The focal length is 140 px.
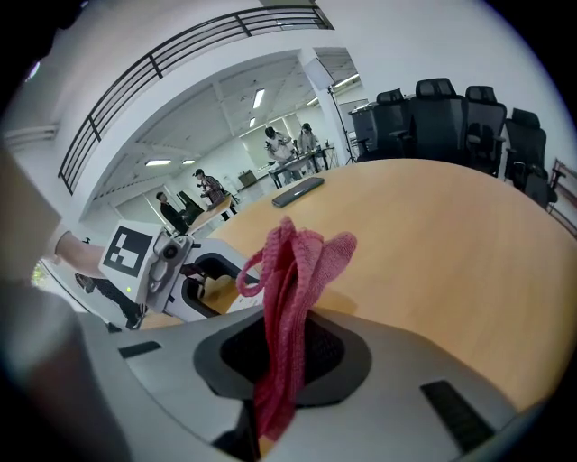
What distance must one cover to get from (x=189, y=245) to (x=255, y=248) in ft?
0.44

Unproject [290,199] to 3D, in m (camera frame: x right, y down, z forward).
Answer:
(0.013, -0.107, 0.391)

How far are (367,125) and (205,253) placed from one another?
2.45 m

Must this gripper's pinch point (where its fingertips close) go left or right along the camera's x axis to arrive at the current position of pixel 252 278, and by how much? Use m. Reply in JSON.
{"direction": "left", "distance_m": 0.035}

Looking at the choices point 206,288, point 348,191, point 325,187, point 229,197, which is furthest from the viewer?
point 229,197

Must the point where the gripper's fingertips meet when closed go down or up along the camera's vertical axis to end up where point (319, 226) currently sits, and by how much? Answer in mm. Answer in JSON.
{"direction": "up", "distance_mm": 71}

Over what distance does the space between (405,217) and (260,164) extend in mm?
6524

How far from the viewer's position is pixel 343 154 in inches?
82.89

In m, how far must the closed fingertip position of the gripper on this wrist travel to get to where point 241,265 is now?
0.09

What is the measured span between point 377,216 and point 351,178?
203 mm

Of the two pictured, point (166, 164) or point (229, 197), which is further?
point (166, 164)

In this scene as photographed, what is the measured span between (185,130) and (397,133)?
14.530 feet

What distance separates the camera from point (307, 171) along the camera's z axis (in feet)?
9.03

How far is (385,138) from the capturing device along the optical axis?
52.10 inches

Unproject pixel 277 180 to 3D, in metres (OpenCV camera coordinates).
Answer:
(-0.161, -1.004, 2.321)

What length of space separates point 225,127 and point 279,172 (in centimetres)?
354.5

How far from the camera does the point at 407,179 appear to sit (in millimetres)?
243

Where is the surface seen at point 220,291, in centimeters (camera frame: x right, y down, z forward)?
(-11.8, 9.9, 22.2)

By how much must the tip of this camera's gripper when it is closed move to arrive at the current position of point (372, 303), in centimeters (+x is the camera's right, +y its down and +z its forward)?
(9.5, 1.6, 1.1)

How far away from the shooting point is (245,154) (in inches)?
205.78

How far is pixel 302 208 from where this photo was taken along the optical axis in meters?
0.33

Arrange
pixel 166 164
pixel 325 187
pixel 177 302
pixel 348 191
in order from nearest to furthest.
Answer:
1. pixel 177 302
2. pixel 348 191
3. pixel 325 187
4. pixel 166 164

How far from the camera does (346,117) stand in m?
2.02

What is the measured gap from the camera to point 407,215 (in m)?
0.18

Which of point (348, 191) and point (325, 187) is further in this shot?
point (325, 187)

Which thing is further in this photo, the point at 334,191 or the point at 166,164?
the point at 166,164

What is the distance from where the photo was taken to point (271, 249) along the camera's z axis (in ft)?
0.29
